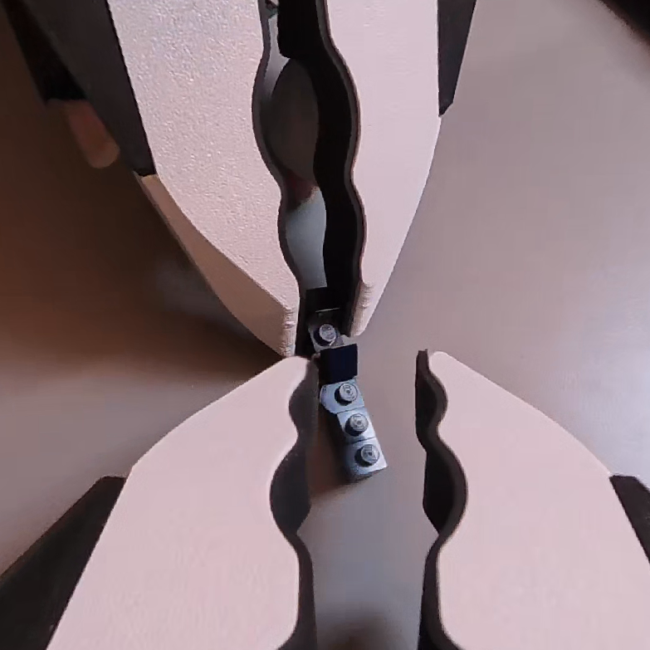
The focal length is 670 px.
Find the depth of pixel [295, 36].
A: 2.3 inches
B: 3.7 inches
C: 1.4 inches
D: 5.9 inches
D
Find the depth of the plate located at [351, 425].
A: 9.0 inches
B: 12.6 inches
C: 4.5 inches
D: 6.4 inches
D
Find the depth of pixel [311, 612].
A: 2.9 inches
B: 1.9 inches
A
Find the depth of pixel [183, 184].
A: 5.4 inches
B: 2.8 inches
A
Find the depth of pixel [124, 503].
A: 3.5 inches
B: 2.3 inches
A
Find the depth of pixel [569, 44].
A: 5.9 inches
B: 13.6 inches
C: 8.9 inches
C
Is pixel [246, 339] located more distant from the camera compared to pixel [183, 80]?
A: Yes
B: No
A
